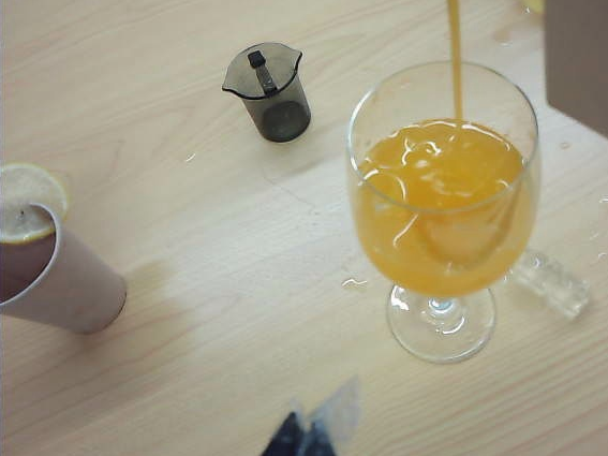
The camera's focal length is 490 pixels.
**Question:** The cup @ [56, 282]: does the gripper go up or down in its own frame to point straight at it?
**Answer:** Down.

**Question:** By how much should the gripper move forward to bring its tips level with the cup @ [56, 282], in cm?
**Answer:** 19.4 cm.

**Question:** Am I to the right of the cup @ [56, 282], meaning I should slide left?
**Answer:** Yep.

